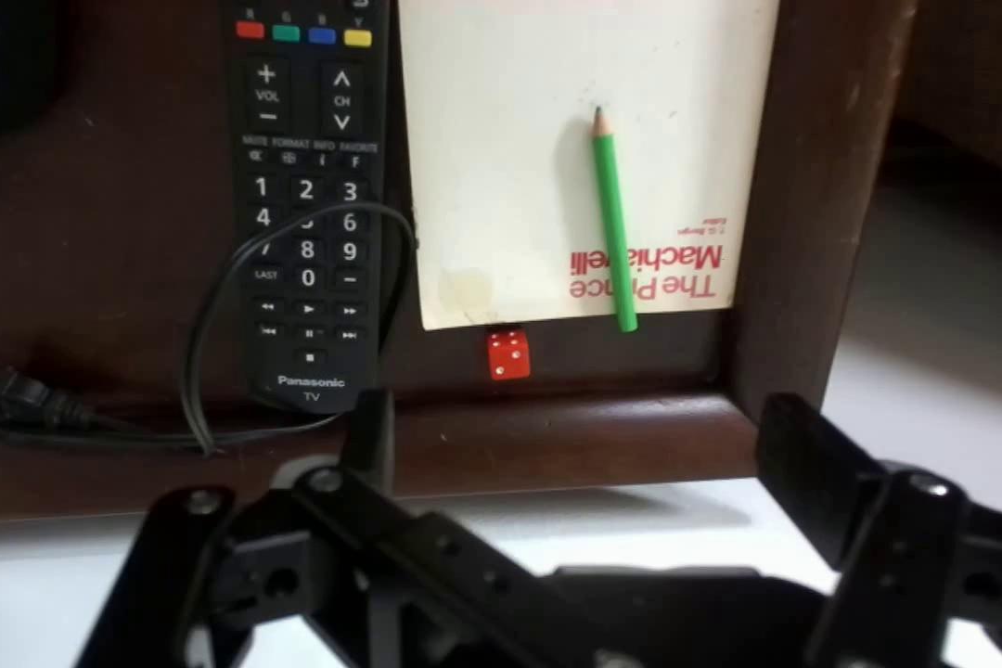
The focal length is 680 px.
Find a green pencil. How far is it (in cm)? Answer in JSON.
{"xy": [602, 133], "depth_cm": 23.9}
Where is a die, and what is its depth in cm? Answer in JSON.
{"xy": [507, 344], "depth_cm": 27.4}
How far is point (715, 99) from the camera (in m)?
0.239
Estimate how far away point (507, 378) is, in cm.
28.1
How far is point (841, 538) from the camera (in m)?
0.128
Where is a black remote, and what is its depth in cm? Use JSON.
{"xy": [305, 44], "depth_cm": 21.2}
